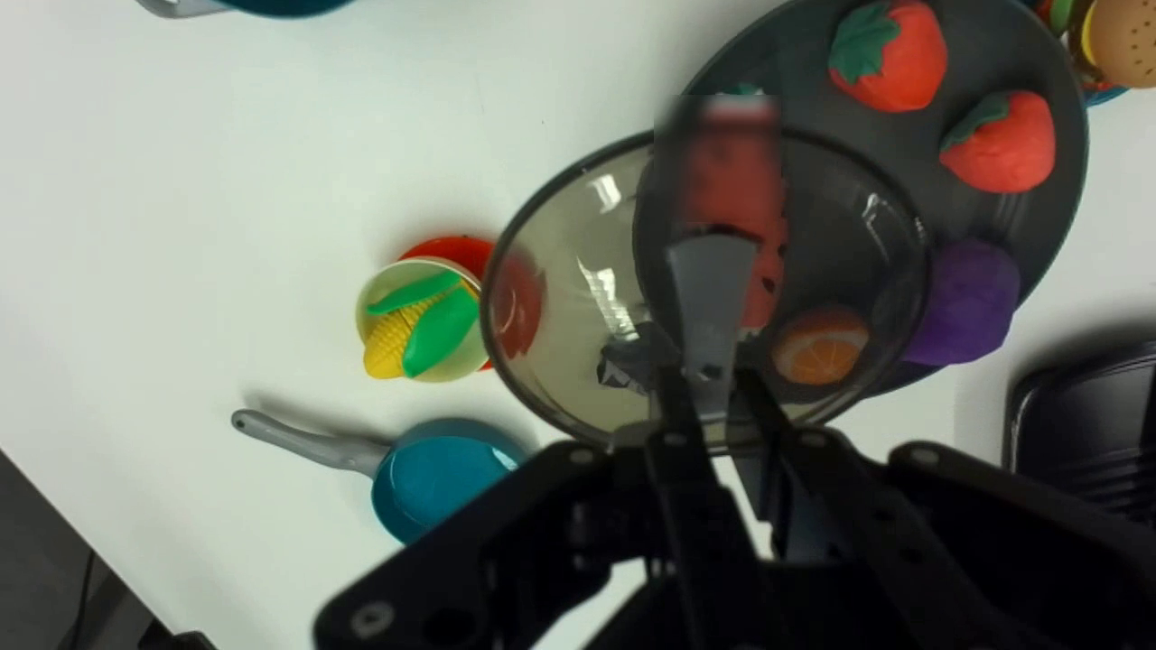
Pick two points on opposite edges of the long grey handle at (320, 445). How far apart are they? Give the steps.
Real size: about 10.0 cm
Endpoints: (231, 423), (381, 461)
Apparent size = sqrt((381 - 231)^2 + (461 - 423)^2) = 155 px
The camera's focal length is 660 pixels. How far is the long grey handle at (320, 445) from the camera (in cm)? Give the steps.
Distance from the camera = focal length * real size / apparent size = 660 * 10.0 / 155 = 42.6 cm
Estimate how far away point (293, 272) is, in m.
0.41
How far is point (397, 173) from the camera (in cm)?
37.9
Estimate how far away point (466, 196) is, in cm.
38.7
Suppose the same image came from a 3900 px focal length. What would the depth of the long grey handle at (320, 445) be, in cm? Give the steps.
Distance from the camera = focal length * real size / apparent size = 3900 * 10.0 / 155 = 251.6 cm
